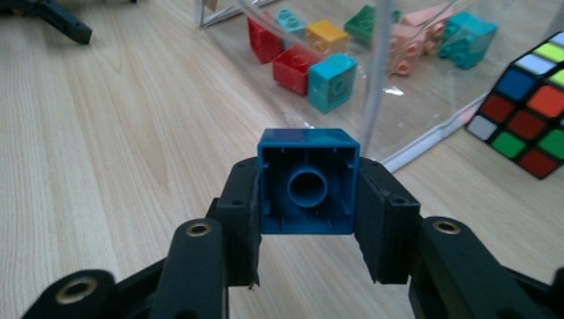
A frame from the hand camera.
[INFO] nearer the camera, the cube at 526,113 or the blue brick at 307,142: blue brick
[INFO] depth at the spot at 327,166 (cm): 10.2
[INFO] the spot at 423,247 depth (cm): 6.7
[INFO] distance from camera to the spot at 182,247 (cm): 6.2
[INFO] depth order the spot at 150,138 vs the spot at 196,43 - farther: spot at 196,43
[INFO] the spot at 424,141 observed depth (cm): 19.8
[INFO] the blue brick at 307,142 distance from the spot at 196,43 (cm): 24.5
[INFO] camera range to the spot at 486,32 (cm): 22.4
